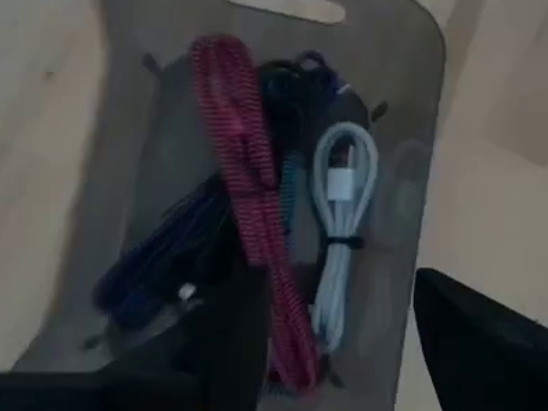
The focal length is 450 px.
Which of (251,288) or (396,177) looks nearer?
(251,288)

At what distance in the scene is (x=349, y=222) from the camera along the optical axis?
0.229 meters

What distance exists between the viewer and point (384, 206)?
25.1cm

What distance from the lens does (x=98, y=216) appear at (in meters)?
0.244

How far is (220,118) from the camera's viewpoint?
7.79 inches

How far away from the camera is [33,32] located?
0.253 m

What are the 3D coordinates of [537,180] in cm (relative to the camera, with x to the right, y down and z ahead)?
(15.9, -1.5, 25.7)

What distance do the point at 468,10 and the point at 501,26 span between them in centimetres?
2.3

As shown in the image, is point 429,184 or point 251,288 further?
point 429,184

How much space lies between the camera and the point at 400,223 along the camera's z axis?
25.1 centimetres

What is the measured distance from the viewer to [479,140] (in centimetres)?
25.8

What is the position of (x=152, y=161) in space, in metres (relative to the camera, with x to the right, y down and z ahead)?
(-0.065, -0.024, 0.248)

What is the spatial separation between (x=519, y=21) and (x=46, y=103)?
28.1 cm

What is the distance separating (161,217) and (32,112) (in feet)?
0.289

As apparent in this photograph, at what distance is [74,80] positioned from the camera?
25.1 centimetres

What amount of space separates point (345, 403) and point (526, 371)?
198 mm

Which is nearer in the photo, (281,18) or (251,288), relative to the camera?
(251,288)

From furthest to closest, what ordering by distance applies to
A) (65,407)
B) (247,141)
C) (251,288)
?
(247,141)
(251,288)
(65,407)

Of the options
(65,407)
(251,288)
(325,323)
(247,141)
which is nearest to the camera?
(65,407)

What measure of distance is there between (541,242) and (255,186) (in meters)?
0.178

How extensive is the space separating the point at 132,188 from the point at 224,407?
0.196 metres

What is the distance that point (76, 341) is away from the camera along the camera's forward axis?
23.7 cm

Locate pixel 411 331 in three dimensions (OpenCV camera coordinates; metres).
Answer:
(0.077, 0.071, 0.245)
